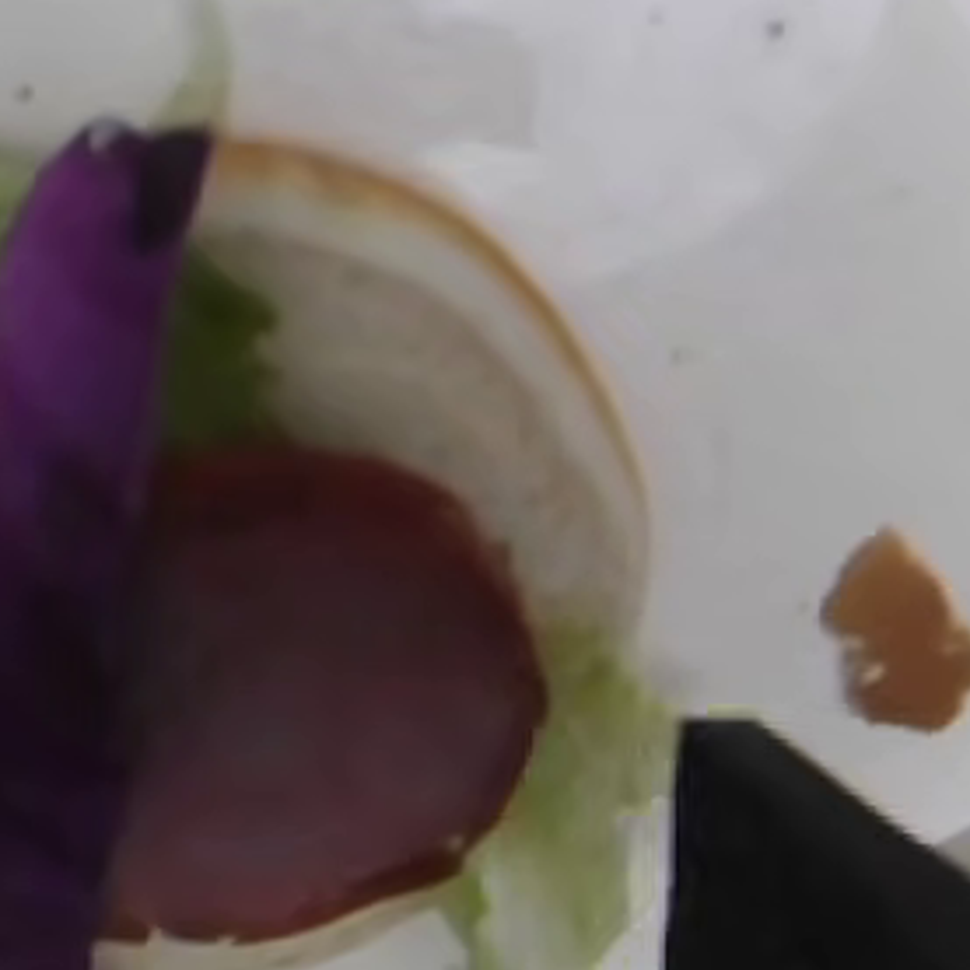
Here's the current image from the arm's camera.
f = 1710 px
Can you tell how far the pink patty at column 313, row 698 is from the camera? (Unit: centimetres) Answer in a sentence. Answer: Measured from the camera, the pink patty at column 313, row 698 is 15.3 centimetres away.
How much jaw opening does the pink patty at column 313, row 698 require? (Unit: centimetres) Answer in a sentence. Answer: In reality, the pink patty at column 313, row 698 is 3.8 centimetres wide.
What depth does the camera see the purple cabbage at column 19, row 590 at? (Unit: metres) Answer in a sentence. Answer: The camera is separated from the purple cabbage at column 19, row 590 by 0.138 metres.
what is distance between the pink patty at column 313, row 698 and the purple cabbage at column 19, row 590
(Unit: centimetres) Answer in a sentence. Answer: The direct distance between the pink patty at column 313, row 698 and the purple cabbage at column 19, row 590 works out to 3.1 centimetres.
